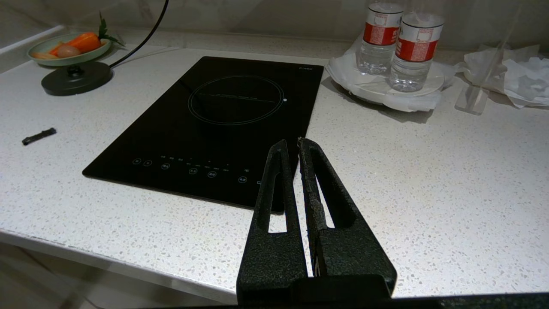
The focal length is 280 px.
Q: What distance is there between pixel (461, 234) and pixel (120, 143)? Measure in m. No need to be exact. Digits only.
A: 0.51
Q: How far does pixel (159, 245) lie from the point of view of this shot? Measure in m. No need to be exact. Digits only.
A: 0.32
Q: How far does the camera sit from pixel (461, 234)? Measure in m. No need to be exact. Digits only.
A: 0.32
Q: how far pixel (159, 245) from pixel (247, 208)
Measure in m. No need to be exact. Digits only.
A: 0.11
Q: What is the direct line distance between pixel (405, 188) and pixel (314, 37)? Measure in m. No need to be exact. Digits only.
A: 0.45
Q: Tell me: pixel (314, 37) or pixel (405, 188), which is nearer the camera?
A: pixel (405, 188)
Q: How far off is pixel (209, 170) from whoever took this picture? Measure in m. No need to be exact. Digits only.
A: 0.40
